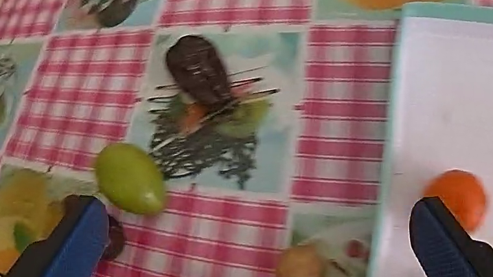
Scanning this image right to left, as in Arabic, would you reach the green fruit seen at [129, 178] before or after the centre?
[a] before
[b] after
b
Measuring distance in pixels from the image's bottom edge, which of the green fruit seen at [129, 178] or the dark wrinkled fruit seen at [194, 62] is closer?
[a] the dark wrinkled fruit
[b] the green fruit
b
